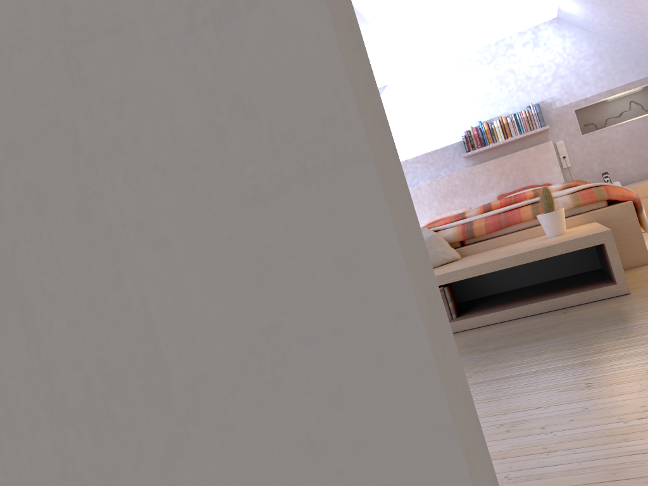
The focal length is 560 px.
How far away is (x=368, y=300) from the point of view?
36.2 inches

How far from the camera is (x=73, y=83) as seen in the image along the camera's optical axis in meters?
1.08

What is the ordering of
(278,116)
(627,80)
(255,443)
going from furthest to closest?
1. (627,80)
2. (255,443)
3. (278,116)

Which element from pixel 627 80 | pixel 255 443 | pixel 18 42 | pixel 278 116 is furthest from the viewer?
pixel 627 80

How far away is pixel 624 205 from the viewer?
309 cm

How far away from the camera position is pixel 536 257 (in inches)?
105

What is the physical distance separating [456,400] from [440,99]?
5782 millimetres

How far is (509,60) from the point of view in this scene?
6.03m

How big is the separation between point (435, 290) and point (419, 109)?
223 inches

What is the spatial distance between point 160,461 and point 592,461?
0.90 metres

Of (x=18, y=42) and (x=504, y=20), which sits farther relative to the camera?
(x=504, y=20)

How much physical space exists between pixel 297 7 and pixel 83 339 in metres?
0.76

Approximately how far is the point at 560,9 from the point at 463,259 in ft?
11.9

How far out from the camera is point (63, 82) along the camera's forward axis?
1087 mm

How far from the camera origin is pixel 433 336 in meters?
0.93

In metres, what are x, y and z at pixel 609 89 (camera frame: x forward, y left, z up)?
(5.74, -2.92, 1.57)

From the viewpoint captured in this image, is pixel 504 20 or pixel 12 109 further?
pixel 504 20

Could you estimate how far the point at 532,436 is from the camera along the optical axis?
1400 millimetres

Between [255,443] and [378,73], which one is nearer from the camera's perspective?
[255,443]

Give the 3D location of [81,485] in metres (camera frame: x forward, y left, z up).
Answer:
(1.17, 0.50, -0.50)

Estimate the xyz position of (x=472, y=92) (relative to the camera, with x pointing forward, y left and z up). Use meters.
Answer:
(6.19, -1.64, 1.66)

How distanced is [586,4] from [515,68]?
105 centimetres

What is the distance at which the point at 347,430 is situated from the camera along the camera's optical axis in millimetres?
953
